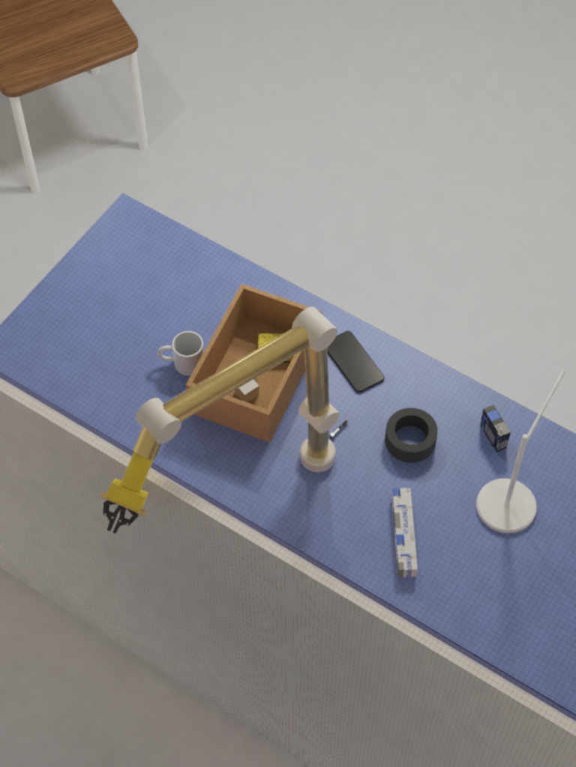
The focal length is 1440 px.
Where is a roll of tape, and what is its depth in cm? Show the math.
Pixel: (415, 421)
Edge pixels: (406, 461), (415, 408)
Size in pixels = √((415 − 406)² + (461 − 408)²) = 54 px
Physical size ≈ 12.3 cm
Depth = focal length × physical size ÷ size in pixels = 1440 × 12.3 ÷ 54 = 328.0 cm
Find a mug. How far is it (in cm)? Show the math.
Pixel: (184, 351)
Edge pixels: (175, 361), (196, 333)
Size in pixels = √((196 − 175)² + (361 − 333)²) = 35 px
Physical size ≈ 8.3 cm
Depth = focal length × physical size ÷ size in pixels = 1440 × 8.3 ÷ 35 = 341.5 cm
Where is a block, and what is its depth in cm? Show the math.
Pixel: (248, 391)
Edge pixels: (239, 397), (258, 385)
Size in pixels = √((258 − 239)² + (397 − 385)²) = 22 px
Physical size ≈ 5.2 cm
Depth = focal length × physical size ÷ size in pixels = 1440 × 5.2 ÷ 22 = 340.4 cm
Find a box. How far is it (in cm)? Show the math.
Pixel: (404, 532)
Edge pixels: (401, 488), (407, 576)
Size in pixels = √((407 − 401)² + (576 − 488)²) = 88 px
Physical size ≈ 19.8 cm
Depth = focal length × physical size ÷ size in pixels = 1440 × 19.8 ÷ 88 = 324.0 cm
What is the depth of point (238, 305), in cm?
331.9
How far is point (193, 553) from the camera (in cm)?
291.5
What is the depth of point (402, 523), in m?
3.08
